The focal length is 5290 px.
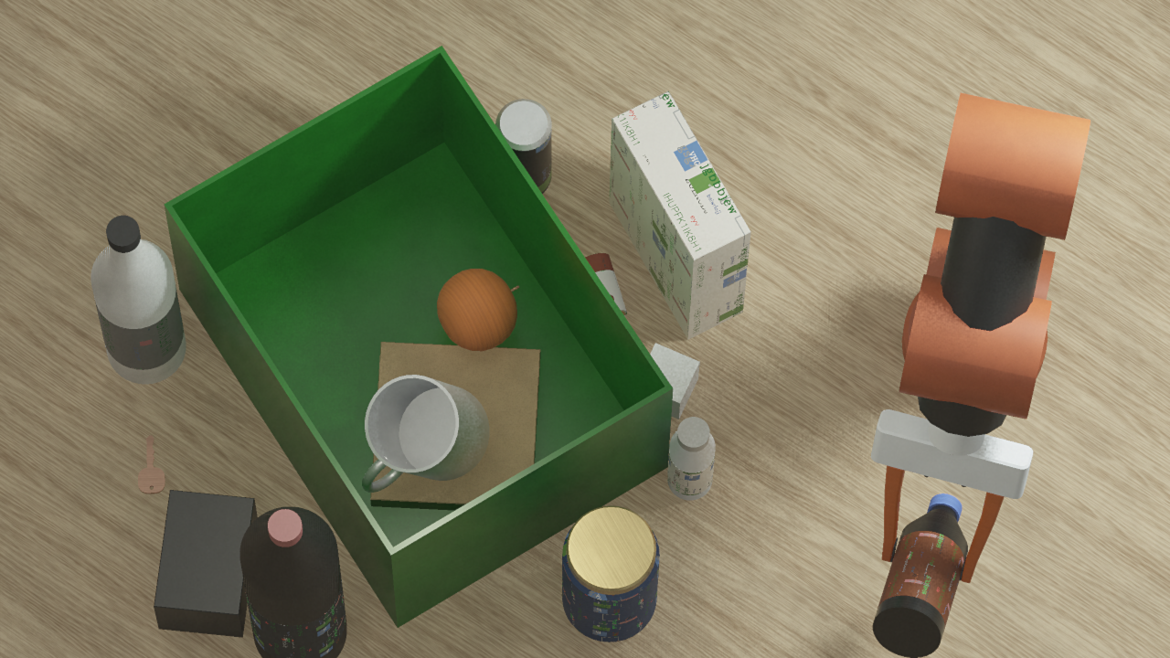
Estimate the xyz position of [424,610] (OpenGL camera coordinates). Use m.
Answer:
(-0.150, -0.263, -4.944)

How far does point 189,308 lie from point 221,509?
241 mm

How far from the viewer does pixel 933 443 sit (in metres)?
4.63

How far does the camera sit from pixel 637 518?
4.82 metres

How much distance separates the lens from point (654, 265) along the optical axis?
5.03m

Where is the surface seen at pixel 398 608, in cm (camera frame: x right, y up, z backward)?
(-17.2, -25.8, -489.2)

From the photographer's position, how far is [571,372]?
198.11 inches

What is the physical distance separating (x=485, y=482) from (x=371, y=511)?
0.11m

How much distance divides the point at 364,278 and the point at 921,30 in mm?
601

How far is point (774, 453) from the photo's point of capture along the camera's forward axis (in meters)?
5.01

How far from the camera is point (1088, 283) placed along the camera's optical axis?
16.636 feet

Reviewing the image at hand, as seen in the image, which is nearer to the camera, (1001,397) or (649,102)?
(1001,397)

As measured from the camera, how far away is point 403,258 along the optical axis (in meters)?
5.07

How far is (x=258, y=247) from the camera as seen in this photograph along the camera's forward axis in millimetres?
5069

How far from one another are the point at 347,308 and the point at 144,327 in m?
0.24

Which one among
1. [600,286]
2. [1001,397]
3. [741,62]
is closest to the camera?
[1001,397]

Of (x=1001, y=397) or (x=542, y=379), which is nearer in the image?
(x=1001, y=397)

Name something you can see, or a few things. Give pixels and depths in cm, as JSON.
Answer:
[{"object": "key", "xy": [151, 472], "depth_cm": 499.3}]
